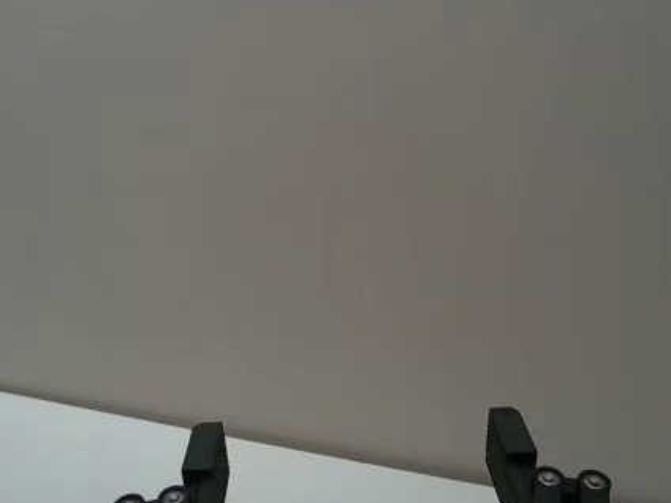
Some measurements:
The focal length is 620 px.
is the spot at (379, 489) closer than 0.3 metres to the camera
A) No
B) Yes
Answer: A)
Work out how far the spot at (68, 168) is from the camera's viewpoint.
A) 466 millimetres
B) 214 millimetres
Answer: A)
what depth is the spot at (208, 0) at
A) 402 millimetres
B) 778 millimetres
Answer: A)
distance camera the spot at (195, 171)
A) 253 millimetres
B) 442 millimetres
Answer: B)
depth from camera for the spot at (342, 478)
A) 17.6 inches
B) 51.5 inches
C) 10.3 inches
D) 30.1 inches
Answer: A)
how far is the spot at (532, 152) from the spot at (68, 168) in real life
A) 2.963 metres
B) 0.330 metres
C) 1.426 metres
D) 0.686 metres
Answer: B)
